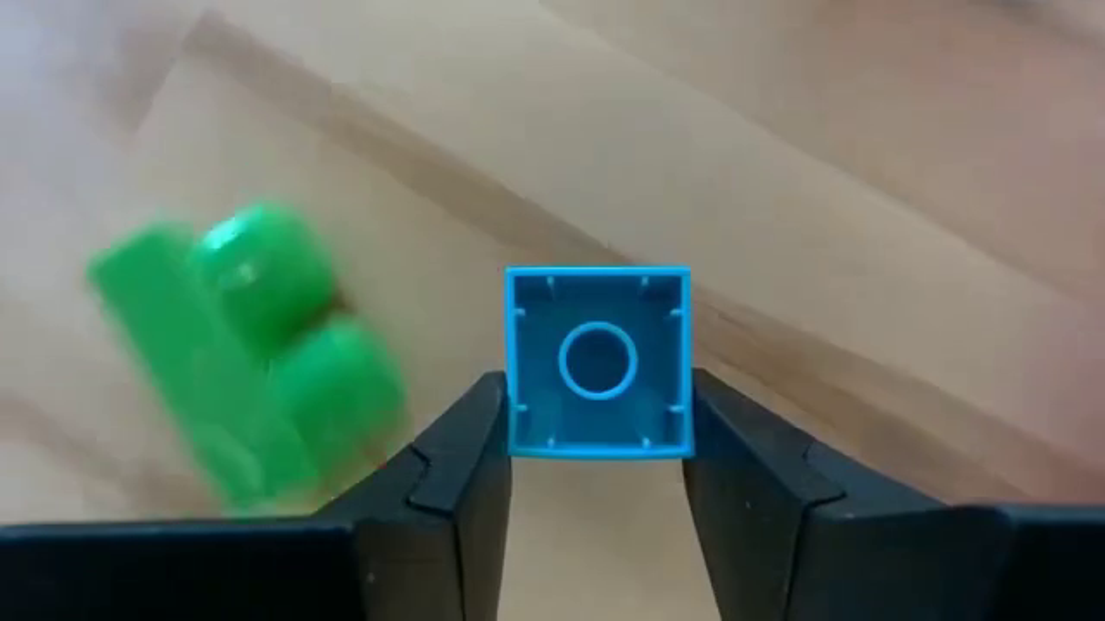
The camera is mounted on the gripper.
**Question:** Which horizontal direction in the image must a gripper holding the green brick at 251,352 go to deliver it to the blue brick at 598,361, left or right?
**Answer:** right

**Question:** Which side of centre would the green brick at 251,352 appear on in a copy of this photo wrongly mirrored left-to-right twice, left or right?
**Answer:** left

